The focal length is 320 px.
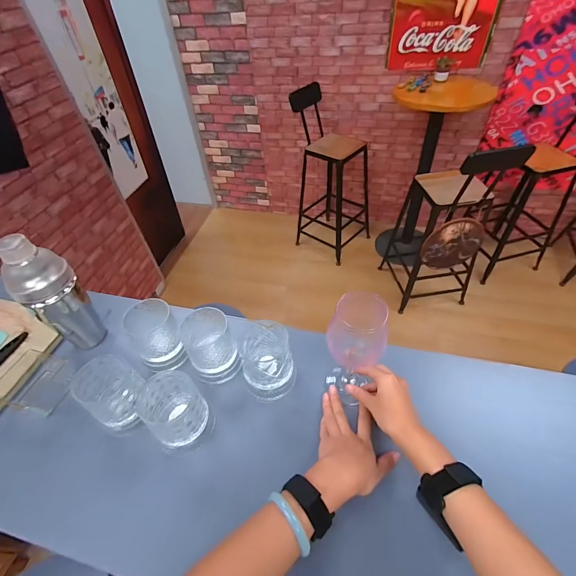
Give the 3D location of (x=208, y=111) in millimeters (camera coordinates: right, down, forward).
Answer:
(-545, -1214, 2202)

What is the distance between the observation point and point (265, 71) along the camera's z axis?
195.2 cm

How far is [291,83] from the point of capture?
6.484ft

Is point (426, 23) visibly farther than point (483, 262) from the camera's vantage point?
No

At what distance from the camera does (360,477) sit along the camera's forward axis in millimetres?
360

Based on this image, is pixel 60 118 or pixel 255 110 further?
pixel 255 110

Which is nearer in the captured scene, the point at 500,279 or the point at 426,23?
the point at 426,23

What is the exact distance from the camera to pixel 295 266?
2213 mm

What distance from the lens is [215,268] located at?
2.118 metres

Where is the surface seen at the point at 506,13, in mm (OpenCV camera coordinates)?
(1012, -1271, 1485)

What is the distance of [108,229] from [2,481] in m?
1.372

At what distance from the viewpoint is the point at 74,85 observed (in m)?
1.468

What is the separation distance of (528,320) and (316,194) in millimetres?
1598

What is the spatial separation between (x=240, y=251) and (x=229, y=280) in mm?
232

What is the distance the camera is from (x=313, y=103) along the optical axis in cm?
192.0

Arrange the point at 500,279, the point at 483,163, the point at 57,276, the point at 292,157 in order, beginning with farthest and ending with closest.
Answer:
the point at 292,157 > the point at 500,279 > the point at 483,163 > the point at 57,276

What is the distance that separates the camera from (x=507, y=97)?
171.9cm

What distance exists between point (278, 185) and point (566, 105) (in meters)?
1.740

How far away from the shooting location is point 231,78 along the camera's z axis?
204.8cm

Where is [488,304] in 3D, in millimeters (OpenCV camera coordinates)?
(1215, 97, 1943)

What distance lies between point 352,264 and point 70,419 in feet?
6.295

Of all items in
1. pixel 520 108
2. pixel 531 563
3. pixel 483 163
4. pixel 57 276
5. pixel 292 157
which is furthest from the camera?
pixel 292 157

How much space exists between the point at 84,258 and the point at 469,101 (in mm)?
2114
